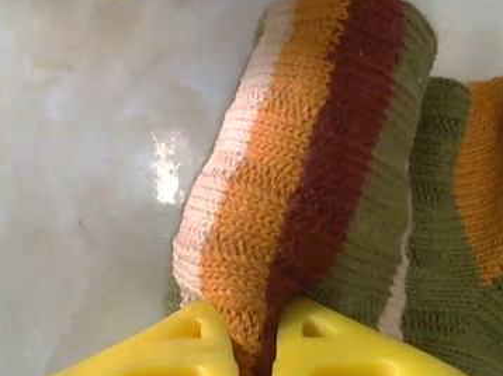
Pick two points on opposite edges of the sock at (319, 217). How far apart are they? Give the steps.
Actual size ≈ 4.0 cm
Edge pixels: (188, 201), (408, 229)
Apparent size = √((408 - 188)² + (229 - 201)²) = 222 px
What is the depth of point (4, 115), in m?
0.116
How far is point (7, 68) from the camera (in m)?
0.118
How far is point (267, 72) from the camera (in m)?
0.097
